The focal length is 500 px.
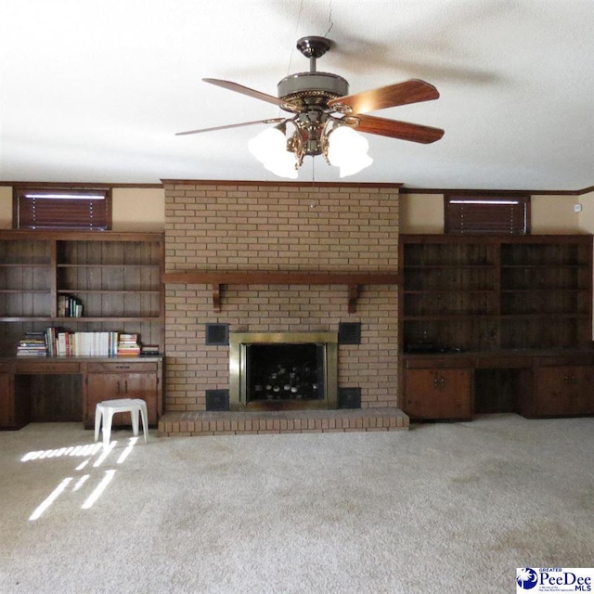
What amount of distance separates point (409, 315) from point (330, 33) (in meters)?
3.78

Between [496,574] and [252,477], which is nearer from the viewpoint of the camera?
[496,574]

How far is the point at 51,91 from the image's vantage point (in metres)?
2.77

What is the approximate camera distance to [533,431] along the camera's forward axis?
4.81 m

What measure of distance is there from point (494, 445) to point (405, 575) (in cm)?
230

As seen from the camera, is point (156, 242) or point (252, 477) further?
point (156, 242)

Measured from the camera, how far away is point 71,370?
480 cm

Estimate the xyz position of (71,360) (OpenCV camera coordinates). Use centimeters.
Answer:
(-215, 61, 480)

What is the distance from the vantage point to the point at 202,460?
4016 mm

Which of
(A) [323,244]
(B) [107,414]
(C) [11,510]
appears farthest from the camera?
(A) [323,244]

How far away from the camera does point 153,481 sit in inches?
141

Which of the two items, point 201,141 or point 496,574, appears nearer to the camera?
point 496,574

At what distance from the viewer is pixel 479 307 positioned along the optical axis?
5543 mm

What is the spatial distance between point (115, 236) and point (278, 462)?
8.93 ft

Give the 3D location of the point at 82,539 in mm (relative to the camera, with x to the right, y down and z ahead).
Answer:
(-1179, 1332, 2752)

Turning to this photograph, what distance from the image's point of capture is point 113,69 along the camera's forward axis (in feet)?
8.17

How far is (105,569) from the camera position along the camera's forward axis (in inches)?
97.0

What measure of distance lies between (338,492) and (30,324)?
146 inches

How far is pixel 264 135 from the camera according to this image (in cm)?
206

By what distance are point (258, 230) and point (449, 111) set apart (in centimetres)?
248

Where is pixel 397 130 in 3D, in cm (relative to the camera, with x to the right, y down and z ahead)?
(46, -76, 229)

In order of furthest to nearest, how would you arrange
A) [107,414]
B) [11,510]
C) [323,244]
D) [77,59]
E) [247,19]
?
[323,244] → [107,414] → [11,510] → [77,59] → [247,19]

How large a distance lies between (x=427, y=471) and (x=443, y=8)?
10.1ft
